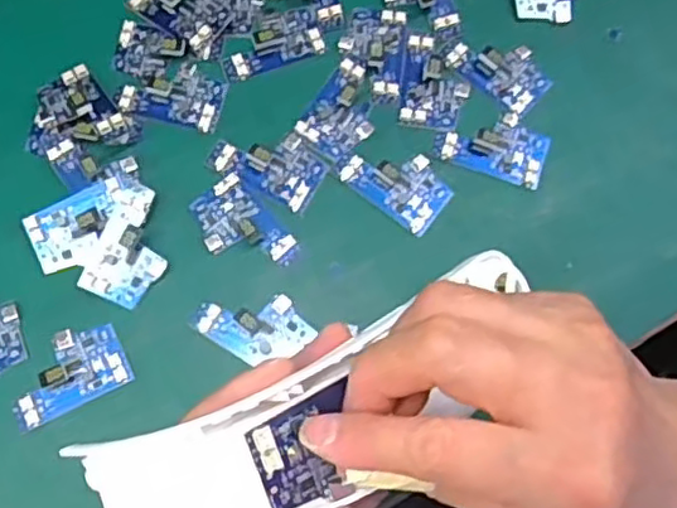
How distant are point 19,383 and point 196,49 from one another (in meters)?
0.200

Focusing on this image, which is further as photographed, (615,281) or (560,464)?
(615,281)

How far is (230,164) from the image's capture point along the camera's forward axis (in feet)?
1.321

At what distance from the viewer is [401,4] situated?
0.435m

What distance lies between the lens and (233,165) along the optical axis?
403 millimetres

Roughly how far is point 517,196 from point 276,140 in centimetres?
13.2

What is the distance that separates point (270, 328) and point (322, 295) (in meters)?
0.031

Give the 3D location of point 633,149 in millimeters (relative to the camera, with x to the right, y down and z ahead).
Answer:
(159, -57, 418)

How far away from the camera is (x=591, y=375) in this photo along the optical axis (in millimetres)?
223

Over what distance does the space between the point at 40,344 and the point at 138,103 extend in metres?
0.137

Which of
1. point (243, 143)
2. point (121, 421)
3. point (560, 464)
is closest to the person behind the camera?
point (560, 464)

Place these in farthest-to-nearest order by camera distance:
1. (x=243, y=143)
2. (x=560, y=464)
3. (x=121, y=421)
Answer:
(x=243, y=143) > (x=121, y=421) > (x=560, y=464)

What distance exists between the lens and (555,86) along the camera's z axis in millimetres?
426

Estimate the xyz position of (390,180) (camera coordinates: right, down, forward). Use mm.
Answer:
(27, -38, 401)

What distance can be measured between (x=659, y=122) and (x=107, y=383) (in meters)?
0.321

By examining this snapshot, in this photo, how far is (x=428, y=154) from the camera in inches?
16.19

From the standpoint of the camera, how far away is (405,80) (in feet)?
1.387

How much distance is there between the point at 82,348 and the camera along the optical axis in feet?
1.228

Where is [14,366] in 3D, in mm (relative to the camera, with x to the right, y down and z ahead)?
(-160, 56, 371)

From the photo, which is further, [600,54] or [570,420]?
[600,54]

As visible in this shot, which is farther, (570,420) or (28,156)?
(28,156)

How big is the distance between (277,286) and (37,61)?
7.37 inches

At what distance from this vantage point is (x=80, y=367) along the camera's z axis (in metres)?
0.372
